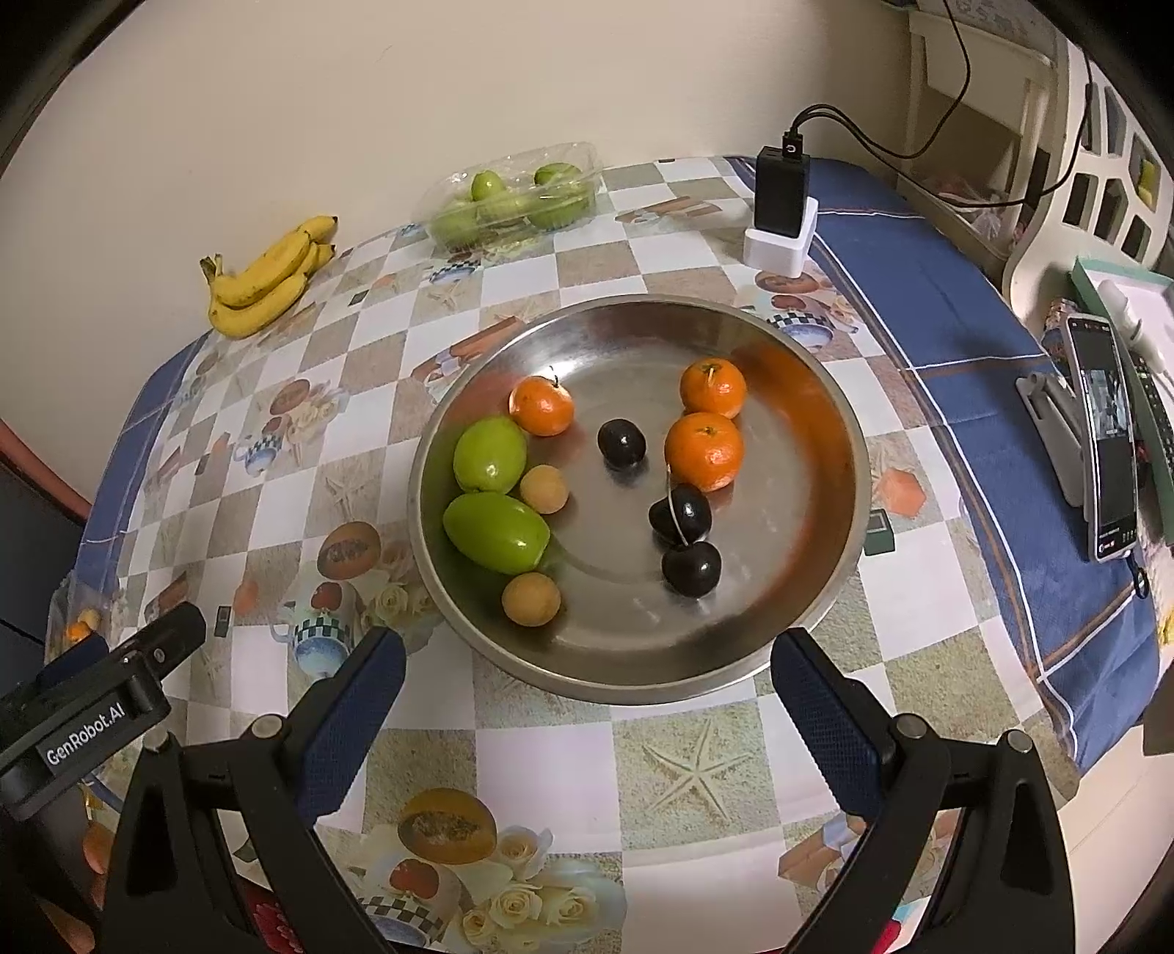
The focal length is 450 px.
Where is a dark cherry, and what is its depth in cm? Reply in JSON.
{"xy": [690, 568], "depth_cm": 19.2}
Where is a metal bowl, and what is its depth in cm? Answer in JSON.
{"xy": [625, 641], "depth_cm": 20.4}
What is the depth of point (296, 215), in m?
0.423
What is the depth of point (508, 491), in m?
0.236
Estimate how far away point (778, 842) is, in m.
0.138
